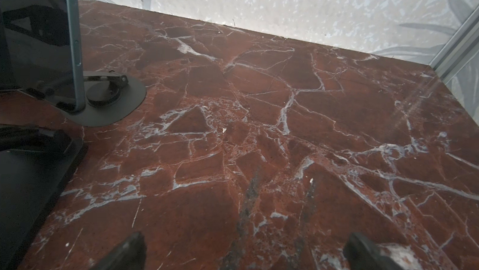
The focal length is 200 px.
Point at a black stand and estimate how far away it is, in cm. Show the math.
Pixel: (115, 92)
Opposite edges: (90, 126), (120, 74)
Apparent size = sqrt((120 - 90)^2 + (126 - 74)^2) = 60 px
Real size: about 6.4 cm
Distance from the camera = focal length * real size / apparent size = 200 * 6.4 / 60 = 21.3 cm
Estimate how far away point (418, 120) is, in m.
0.276
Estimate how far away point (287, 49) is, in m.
0.356
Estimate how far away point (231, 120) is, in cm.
23.5
